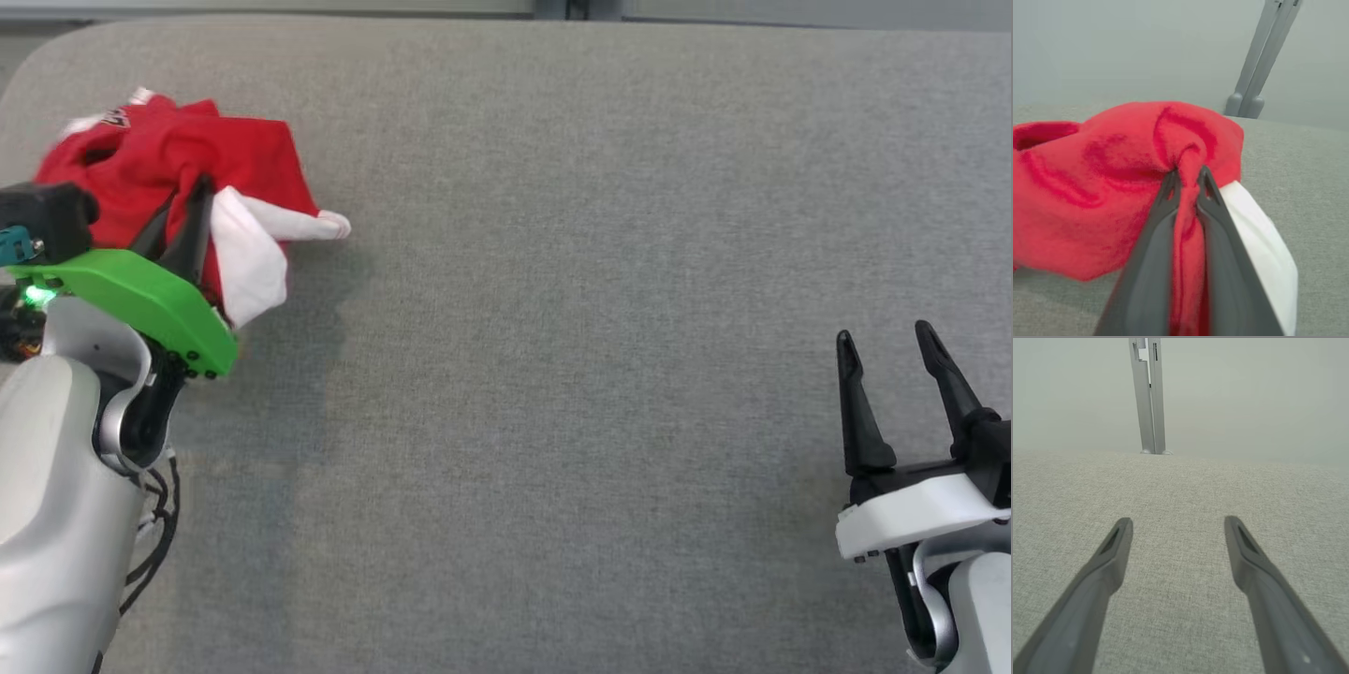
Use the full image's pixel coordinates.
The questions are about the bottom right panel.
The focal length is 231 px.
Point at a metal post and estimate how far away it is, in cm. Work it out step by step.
Position in the image: (1145, 394)
Endpoints: (1135, 397), (1163, 394)
Size in pixels = sqrt((1163 - 1135)**2 + (397 - 394)**2) = 28 px
Real size ~ 7.5 cm
Depth = focal length * real size / size in pixels = 231 * 7.5 / 28 = 61.9 cm
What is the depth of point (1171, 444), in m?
0.661
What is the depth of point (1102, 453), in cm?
38.5
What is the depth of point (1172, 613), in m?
0.148
